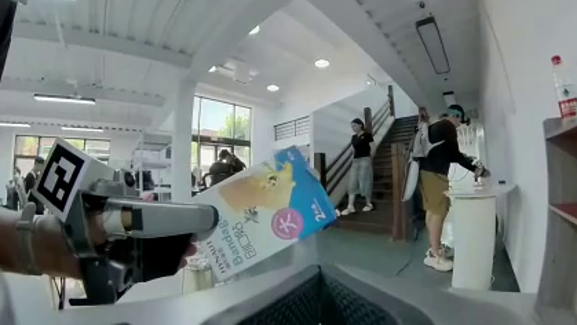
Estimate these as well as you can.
The box width? Roughly is fine.
around 87mm

Length of the box (longest side)? Roughly is fine.
around 133mm

Tell me the distance from the viewpoint to the box. Roughly is fine.
around 196mm

